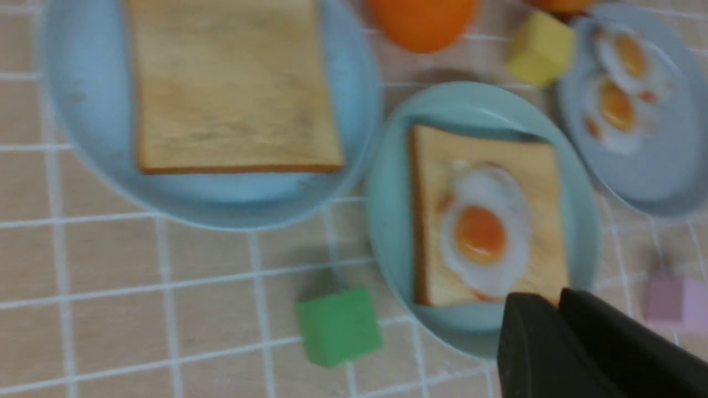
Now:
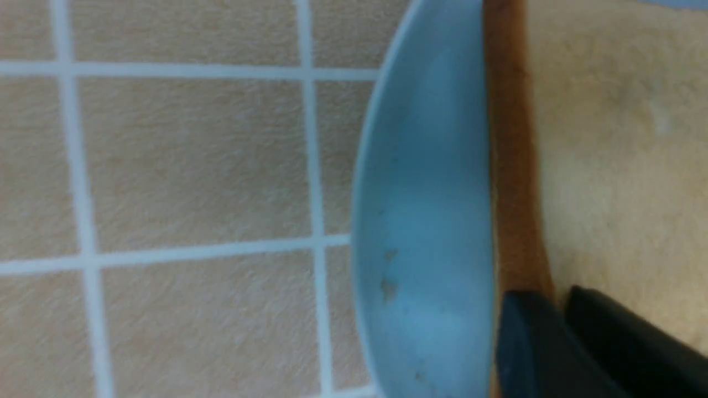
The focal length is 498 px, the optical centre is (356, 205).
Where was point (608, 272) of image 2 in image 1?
[181, 85]
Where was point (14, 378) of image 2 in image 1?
out of view
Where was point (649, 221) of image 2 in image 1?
[204, 66]
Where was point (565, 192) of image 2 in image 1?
[154, 49]
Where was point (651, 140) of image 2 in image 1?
[200, 32]
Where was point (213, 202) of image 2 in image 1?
out of view
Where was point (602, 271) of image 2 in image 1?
[178, 84]
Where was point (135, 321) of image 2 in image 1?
out of view
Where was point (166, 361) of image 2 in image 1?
out of view
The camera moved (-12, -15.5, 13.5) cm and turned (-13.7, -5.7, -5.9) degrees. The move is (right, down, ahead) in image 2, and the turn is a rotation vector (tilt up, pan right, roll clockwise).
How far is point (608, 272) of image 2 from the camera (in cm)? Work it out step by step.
In image 1: (181, 85)
Lens distortion: small
Corrected for the turn = (181, 85) rotated by (13.7, 5.7, 5.9) degrees = (242, -62)
Disparity in x = 242 - 608 = -366 px
Pixels from centre = 242 - 356 = -114 px
Depth = (focal length * move right - pixels from centre * move ahead) / disparity = (498 * (-12) - (-114) * 13.5) / (-366) = (-5976 - (-1539)) / (-366) = -4437 / (-366) = 12.1 cm
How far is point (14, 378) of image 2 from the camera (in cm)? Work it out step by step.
In image 1: out of view, so can't triangulate
Estimated depth ≈ 10.5 cm
